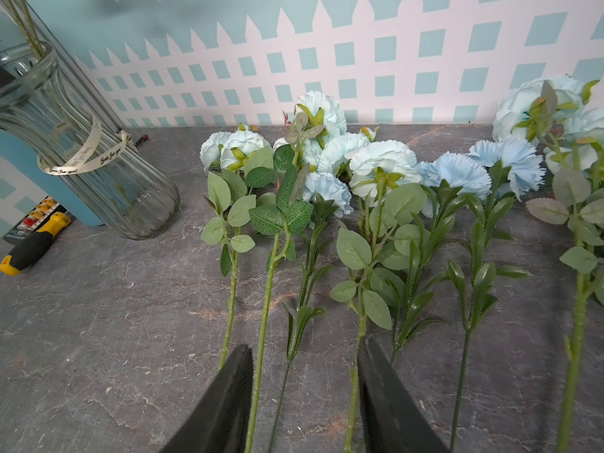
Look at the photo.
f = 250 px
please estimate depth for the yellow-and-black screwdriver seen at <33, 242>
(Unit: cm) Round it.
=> The z-distance from the camera to the yellow-and-black screwdriver seen at <33, 242> is 40 cm.
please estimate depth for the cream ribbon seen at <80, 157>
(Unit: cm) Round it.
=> The z-distance from the camera to the cream ribbon seen at <80, 157> is 28 cm.
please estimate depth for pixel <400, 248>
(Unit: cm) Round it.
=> The z-distance from the camera to pixel <400, 248> is 25 cm.
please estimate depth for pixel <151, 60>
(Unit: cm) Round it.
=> The z-distance from the camera to pixel <151, 60> is 52 cm.
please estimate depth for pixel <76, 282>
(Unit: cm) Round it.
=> The z-distance from the camera to pixel <76, 282> is 36 cm.
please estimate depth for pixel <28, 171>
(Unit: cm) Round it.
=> The z-distance from the camera to pixel <28, 171> is 34 cm.
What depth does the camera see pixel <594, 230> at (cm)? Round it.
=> In this image, the depth of pixel <594, 230> is roughly 21 cm.
